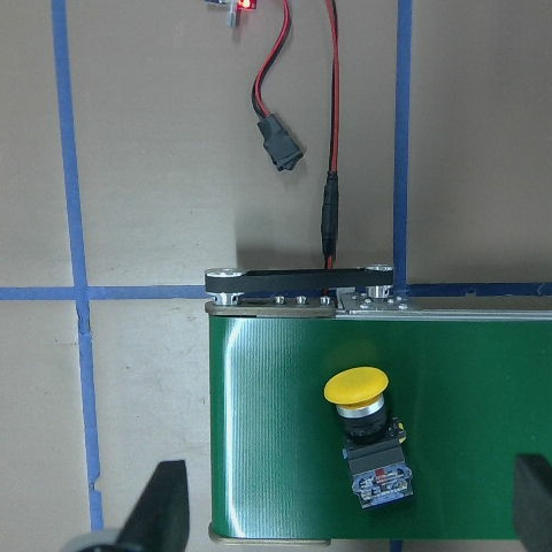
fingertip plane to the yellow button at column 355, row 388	6.4in.
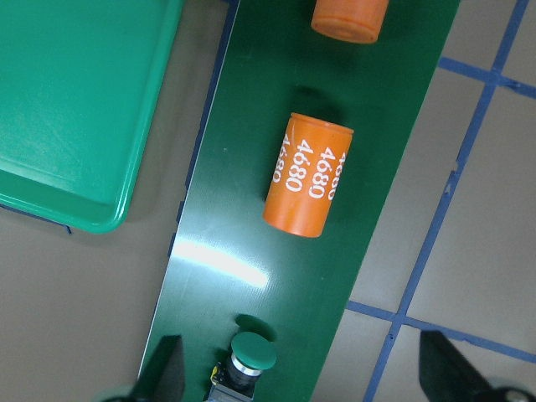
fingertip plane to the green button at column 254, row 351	5.8in.
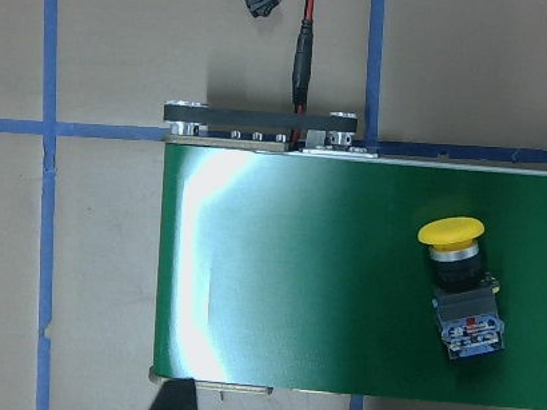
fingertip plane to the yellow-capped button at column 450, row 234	8.1in.
